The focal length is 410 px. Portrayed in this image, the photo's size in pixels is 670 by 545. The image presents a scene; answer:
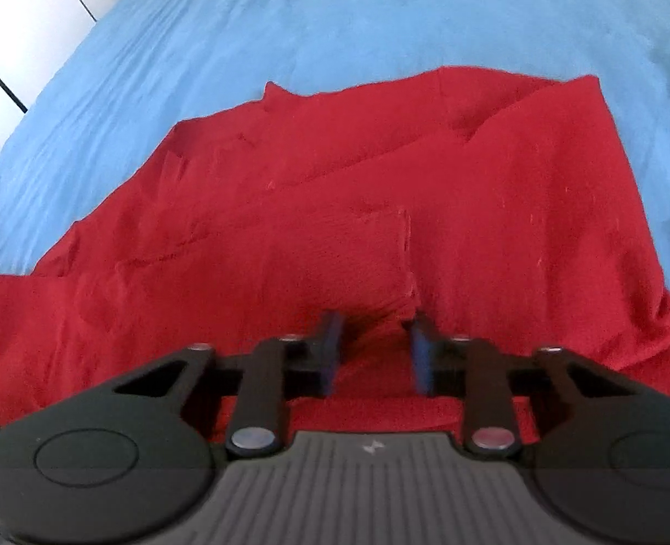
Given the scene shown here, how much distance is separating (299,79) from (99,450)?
331 mm

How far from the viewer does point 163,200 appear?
0.848 feet

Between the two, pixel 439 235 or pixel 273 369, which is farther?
pixel 439 235

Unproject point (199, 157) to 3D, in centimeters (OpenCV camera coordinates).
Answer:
(-9.5, -7.7, 26.5)

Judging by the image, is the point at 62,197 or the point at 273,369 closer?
the point at 273,369

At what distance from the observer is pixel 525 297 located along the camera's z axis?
0.143 m

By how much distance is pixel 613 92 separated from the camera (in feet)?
0.650

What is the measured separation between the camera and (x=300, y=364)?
0.096 m

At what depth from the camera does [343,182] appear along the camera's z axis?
19.9 cm

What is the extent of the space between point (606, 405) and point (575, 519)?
28 millimetres

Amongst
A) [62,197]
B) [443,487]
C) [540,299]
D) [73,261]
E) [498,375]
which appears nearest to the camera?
[443,487]

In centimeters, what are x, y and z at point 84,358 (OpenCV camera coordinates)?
(-15.3, 5.4, 21.3)

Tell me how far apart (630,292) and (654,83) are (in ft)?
0.558

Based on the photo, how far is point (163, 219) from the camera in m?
0.248

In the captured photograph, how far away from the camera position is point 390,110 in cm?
23.4

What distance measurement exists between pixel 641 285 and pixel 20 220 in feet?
1.968

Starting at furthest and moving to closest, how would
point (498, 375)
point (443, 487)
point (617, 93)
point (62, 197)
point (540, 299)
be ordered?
point (62, 197) > point (617, 93) > point (540, 299) > point (498, 375) > point (443, 487)

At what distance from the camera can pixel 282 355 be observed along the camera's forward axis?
0.096 metres

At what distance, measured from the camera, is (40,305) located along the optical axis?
0.258 meters

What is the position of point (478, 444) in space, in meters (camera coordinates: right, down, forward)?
(0.022, 0.028, 0.059)

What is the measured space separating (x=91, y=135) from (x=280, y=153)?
1.209ft

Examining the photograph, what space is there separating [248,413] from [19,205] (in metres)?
0.569

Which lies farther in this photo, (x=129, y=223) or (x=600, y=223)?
(x=129, y=223)
